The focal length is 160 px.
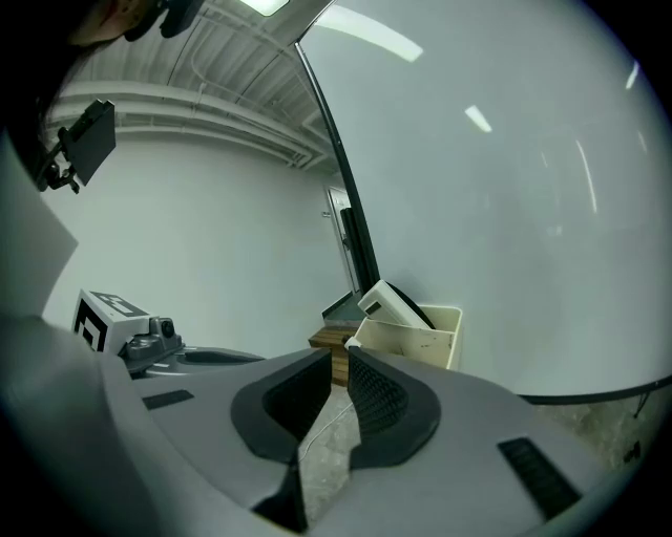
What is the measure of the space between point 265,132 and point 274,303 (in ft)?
6.068

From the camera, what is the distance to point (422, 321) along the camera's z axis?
170 mm

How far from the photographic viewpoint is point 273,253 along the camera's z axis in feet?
5.326

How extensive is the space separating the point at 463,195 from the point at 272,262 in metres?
1.667

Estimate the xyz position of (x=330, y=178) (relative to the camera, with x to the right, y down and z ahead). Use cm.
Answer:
(-12.8, -178.8, 288.0)

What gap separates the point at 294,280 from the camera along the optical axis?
179.9 cm

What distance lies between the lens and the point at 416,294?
203 millimetres

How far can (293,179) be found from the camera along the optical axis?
2.050 m

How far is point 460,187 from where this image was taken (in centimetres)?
13.3

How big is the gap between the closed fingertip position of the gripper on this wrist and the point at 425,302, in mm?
155

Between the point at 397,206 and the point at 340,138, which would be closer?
the point at 397,206

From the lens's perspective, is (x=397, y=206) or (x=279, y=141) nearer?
(x=397, y=206)

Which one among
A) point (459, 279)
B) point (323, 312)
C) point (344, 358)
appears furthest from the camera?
point (323, 312)

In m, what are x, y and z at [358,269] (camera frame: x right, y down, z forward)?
(0.036, 0.000, 0.258)

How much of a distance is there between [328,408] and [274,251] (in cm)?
154.1

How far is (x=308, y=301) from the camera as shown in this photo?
1.910m

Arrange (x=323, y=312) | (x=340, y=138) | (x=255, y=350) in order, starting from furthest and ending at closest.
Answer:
(x=323, y=312)
(x=255, y=350)
(x=340, y=138)

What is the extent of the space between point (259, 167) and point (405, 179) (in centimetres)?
206.8

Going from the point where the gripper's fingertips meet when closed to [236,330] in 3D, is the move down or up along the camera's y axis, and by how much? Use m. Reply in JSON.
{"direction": "down", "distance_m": 0.474}

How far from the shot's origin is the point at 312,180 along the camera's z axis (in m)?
2.401

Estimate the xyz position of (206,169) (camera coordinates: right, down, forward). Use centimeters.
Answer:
(-121.6, -93.3, 108.1)

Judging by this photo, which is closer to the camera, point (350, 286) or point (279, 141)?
point (279, 141)

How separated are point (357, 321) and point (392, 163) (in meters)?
1.790

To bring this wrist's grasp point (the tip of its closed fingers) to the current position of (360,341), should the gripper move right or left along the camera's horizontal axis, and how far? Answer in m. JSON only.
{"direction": "right", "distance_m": 0.039}

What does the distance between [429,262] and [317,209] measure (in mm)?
2435

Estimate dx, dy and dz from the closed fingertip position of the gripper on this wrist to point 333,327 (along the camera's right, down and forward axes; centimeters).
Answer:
(-3.5, 69.7, 183.9)

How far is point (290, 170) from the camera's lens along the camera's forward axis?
202.2 cm
